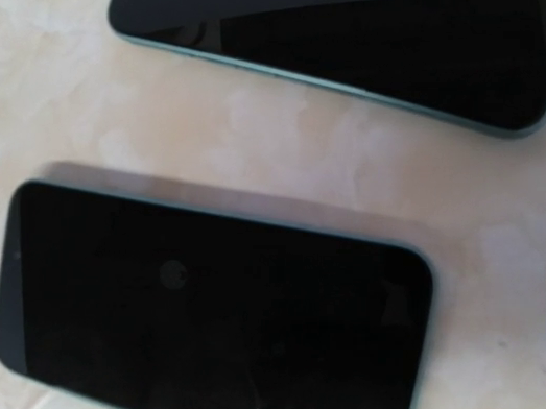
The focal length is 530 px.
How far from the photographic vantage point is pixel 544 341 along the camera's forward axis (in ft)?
0.452

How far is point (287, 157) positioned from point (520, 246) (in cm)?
7.4

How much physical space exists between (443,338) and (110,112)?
0.133 metres

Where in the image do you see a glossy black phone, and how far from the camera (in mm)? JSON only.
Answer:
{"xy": [213, 314], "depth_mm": 157}

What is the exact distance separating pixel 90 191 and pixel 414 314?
109 mm

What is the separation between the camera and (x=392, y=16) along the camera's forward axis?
0.149 metres

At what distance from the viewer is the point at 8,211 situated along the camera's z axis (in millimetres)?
181

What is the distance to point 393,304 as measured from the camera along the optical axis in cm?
14.4

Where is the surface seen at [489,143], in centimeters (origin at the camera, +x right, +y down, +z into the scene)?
(6.2, -1.8, 14.6)

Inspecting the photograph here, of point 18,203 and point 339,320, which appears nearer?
point 339,320

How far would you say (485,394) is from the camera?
14.1 centimetres

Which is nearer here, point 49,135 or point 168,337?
point 168,337

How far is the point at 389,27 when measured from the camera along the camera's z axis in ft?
0.490

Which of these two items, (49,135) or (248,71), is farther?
(49,135)

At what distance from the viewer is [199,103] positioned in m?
0.173

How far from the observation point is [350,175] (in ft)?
0.515

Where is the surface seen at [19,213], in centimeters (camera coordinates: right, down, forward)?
(-9.0, 0.3, 17.9)
